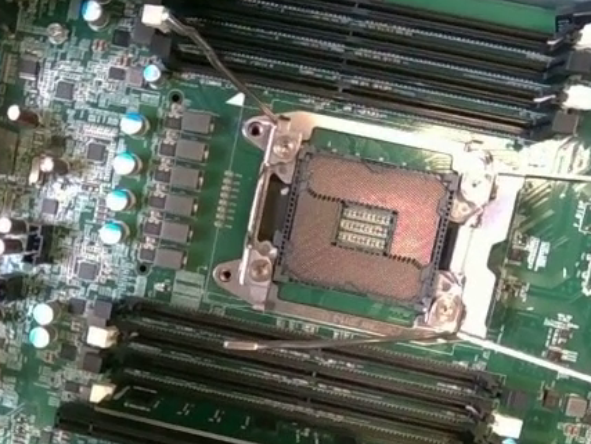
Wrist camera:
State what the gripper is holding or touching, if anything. Nothing visible
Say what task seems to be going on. Working on a computer motherboard
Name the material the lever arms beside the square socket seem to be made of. Metal
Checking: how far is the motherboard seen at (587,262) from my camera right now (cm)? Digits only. 20.9
